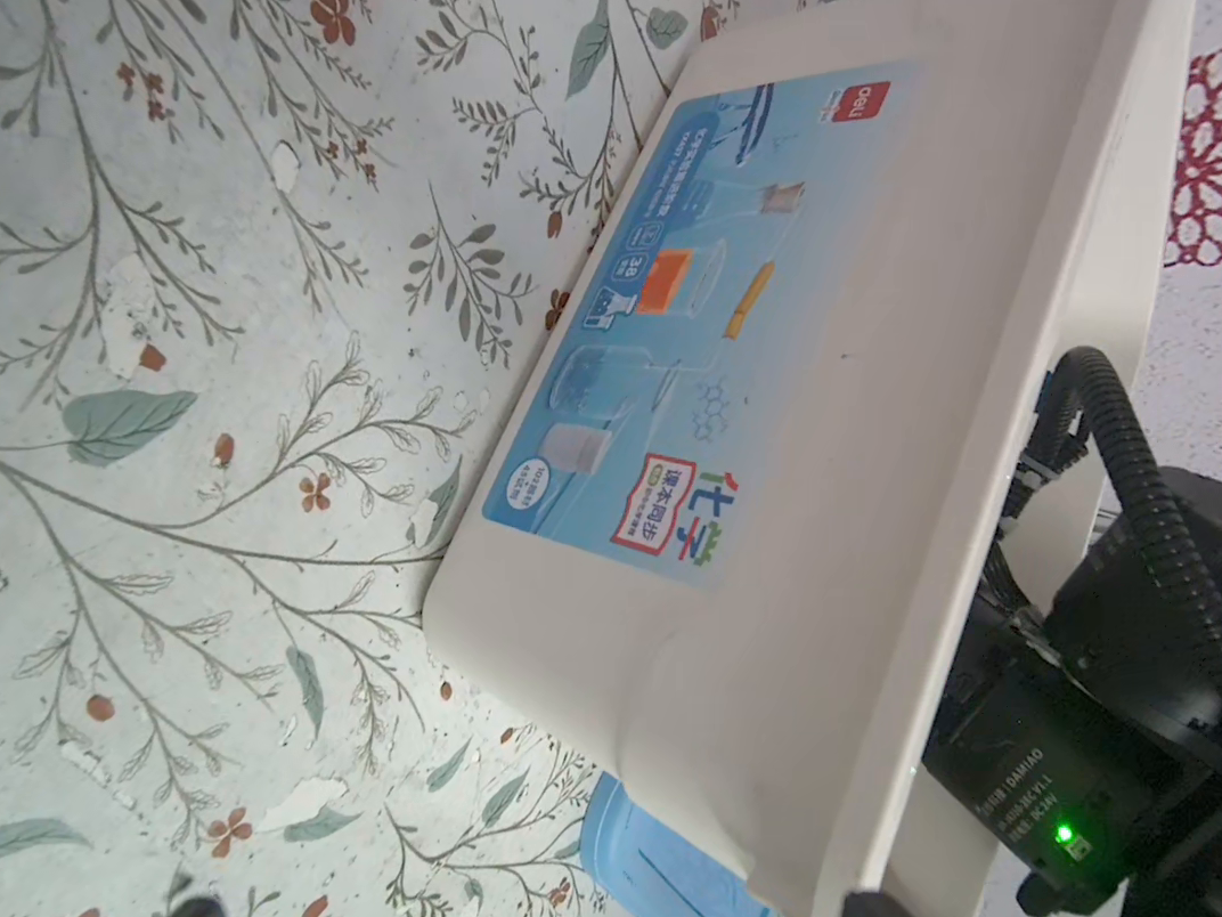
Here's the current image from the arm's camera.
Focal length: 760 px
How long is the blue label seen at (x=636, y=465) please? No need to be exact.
18cm

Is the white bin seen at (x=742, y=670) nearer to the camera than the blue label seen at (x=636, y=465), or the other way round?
the white bin

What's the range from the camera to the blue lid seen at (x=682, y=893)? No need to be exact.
48cm

